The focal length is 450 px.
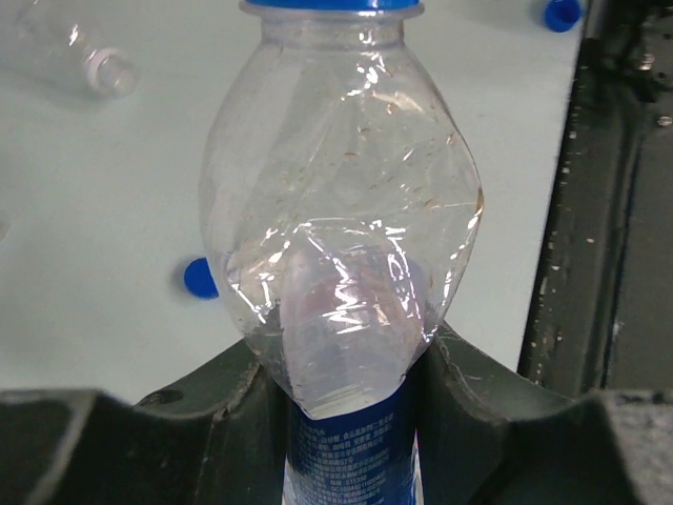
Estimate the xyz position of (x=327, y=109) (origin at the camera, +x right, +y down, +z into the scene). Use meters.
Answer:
(-0.001, -0.025, 0.081)

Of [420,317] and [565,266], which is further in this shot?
[565,266]

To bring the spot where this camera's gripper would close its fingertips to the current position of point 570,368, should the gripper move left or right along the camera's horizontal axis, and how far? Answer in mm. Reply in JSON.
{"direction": "right", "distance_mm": 170}

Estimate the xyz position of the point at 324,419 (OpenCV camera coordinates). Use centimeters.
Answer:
(-0.2, 3.5, 9.5)

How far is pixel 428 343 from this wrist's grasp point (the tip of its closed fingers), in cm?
5.0

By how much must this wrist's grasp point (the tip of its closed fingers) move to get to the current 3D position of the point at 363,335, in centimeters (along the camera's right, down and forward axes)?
(-0.1, -0.2, -6.1)

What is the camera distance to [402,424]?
4.14 inches

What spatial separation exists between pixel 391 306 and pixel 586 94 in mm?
383

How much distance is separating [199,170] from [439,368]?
309mm

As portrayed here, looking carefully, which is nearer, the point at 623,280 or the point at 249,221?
the point at 249,221

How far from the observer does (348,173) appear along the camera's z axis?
8.4 centimetres

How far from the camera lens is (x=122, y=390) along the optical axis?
32.3cm

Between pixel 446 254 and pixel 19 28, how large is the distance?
0.371 meters

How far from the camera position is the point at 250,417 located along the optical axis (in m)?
0.076

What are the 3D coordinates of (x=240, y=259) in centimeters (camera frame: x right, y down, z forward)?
(-1.7, 0.1, 8.3)

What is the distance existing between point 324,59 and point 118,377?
12.32 inches

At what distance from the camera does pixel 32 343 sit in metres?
0.328

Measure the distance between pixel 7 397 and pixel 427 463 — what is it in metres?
0.086

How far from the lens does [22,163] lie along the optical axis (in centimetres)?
35.4

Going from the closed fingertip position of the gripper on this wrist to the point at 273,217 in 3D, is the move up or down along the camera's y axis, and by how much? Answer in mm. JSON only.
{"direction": "up", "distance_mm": 24}

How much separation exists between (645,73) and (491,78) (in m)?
0.135

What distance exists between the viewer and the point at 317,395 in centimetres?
8.9

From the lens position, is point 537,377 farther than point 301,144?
Yes

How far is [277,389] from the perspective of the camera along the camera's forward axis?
0.095 meters

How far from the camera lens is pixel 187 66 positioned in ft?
1.228
